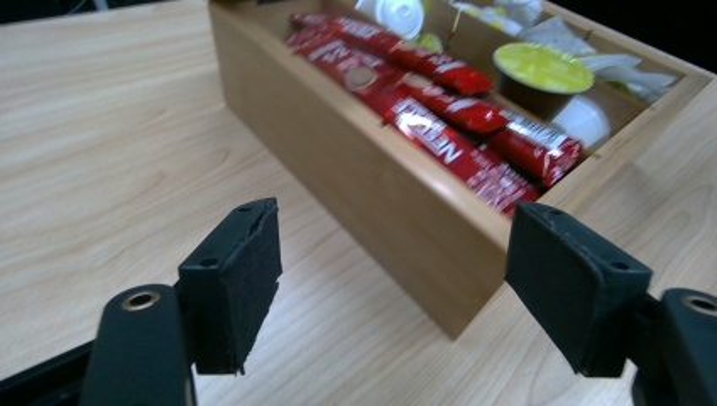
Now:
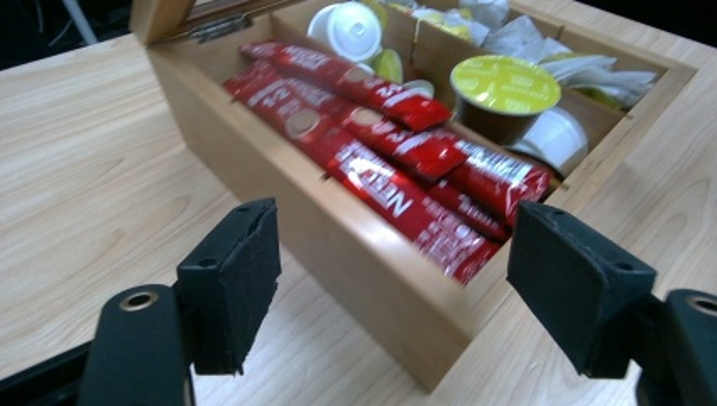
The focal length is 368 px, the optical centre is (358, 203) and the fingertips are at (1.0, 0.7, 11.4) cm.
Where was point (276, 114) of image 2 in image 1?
[336, 68]
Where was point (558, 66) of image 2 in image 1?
[588, 62]
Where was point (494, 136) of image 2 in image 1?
[532, 109]
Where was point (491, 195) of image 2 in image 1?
[530, 157]
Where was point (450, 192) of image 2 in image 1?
[490, 154]
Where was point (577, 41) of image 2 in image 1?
[604, 44]
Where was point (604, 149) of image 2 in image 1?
[631, 130]
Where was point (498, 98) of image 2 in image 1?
[538, 77]
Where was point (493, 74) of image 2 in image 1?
[532, 58]
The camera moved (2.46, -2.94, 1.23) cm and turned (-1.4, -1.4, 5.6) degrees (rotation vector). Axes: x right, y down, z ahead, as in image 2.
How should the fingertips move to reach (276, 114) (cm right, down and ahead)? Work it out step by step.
In image 1: (336, 68)
Lens distortion: small
Corrected for the turn = (336, 68) rotated by (1.4, 1.4, -5.6) degrees = (331, 60)
Parallax in x = 331 − 276 = 55 px
Pixels from centre = 331 − 358 = -27 px
Depth = (focal length × move right − pixels from centre × move ahead) ÷ parallax = (368 × 2.46 − (-27) × 1.23) ÷ 55 = (905.28 − (-33.21)) ÷ 55 = 938.49 ÷ 55 = 17.1 cm
Right of the camera = (x − centre x) × depth ÷ focal length = (276 − 358) × 17.1 ÷ 368 = -3.8 cm
Down from the camera = (y − centre y) × depth ÷ focal length = (114 − 203) × 17.1 ÷ 368 = -4.1 cm
Offset = (right, down, depth) − fingertips = (-3.8, -4.1, 17.1) − (1.0, 0.7, 11.4) = (-4.8, -4.8, 5.7) cm
Between the fingers? no
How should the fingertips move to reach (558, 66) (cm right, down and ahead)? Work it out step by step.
In image 1: (588, 62)
Lens distortion: small
Corrected for the turn = (588, 62) rotated by (1.4, 1.4, -5.6) degrees = (587, 26)
Parallax in y = 26 − 66 = -40 px
Pixels from centre = 26 − 203 = -177 px
Depth = (focal length × move down − pixels from centre × move ahead) ÷ parallax = (368 × (-2.94) − (-177) × 1.23) ÷ (-40) = (-1081.92 − (-217.71)) ÷ (-40) = -864.21 ÷ (-40) = 21.6 cm
Right of the camera ≈ 11.9 cm
Down from the camera ≈ -8.1 cm
Offset = (right, down, depth) − fingertips = (11.9, -8.1, 21.6) − (1.0, 0.7, 11.4) = (10.9, -8.8, 10.2) cm
Between the fingers? no
